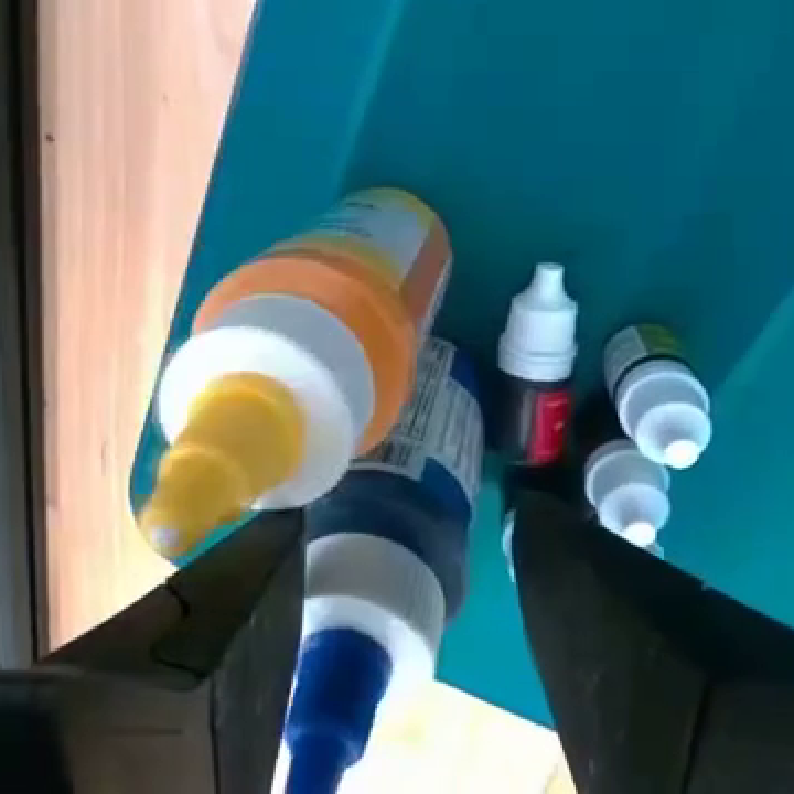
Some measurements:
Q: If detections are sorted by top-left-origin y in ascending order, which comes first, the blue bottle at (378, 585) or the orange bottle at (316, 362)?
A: the orange bottle
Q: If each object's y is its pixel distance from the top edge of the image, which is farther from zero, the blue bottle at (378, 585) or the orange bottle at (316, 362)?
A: the blue bottle
